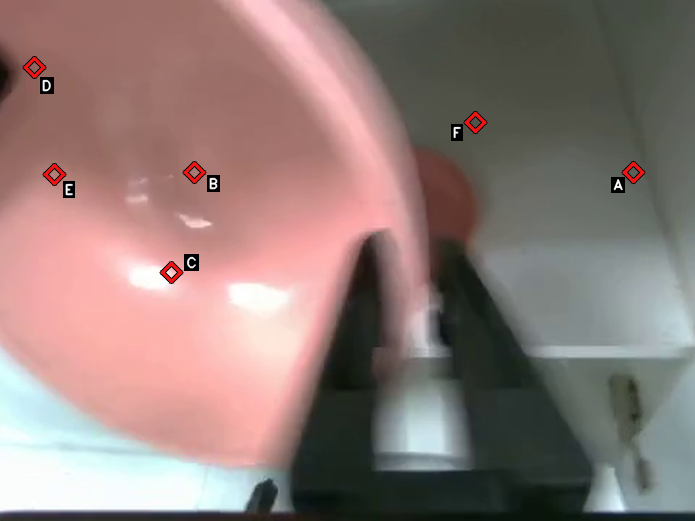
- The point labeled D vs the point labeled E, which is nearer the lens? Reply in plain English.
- Of the point labeled D and the point labeled E, the lower depth value goes to the point labeled D.
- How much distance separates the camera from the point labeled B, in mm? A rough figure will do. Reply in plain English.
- The scene depth at the point labeled B is 159 millimetres.
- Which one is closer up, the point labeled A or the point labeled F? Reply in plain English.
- Of the point labeled A and the point labeled F, nearest the camera position is the point labeled A.
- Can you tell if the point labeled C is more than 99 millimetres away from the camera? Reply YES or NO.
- YES
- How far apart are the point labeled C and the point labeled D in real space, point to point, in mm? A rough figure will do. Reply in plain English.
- A straight line from the point labeled C to the point labeled D would be 73 millimetres long.
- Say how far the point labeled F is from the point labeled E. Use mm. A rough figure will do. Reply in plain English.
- Taking depth into account, the point labeled F and the point labeled E are 352 millimetres apart.
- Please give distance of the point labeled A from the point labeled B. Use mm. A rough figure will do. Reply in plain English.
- From the point labeled A to the point labeled B it is 339 millimetres.
